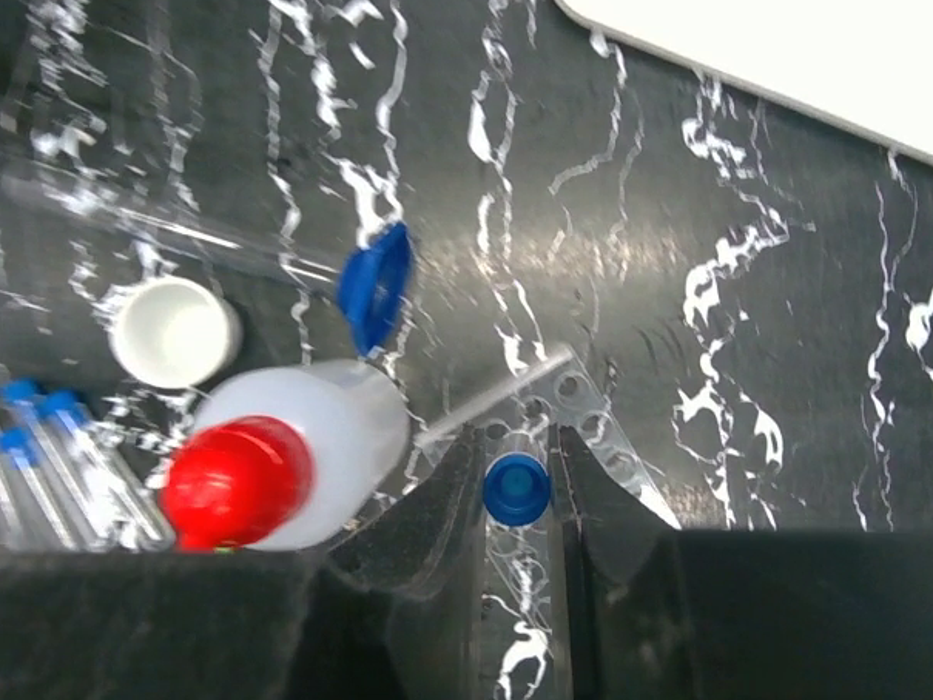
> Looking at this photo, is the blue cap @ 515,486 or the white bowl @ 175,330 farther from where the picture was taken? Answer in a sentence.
Of the two, the blue cap @ 515,486 and the white bowl @ 175,330, the farther is the white bowl.
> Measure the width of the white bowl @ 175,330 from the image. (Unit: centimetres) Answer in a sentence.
The estimated width of the white bowl @ 175,330 is 4.8 cm.
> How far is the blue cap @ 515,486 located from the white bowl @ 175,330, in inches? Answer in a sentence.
A string stretched from the blue cap @ 515,486 to the white bowl @ 175,330 would measure 7.9 in.
